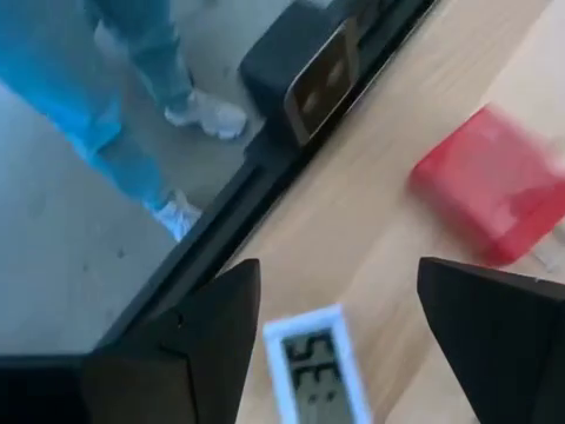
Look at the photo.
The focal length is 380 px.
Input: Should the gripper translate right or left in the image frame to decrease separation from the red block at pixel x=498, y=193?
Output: Right
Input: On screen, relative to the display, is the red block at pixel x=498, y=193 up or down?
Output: Up
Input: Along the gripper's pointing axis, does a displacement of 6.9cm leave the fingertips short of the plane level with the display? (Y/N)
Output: N
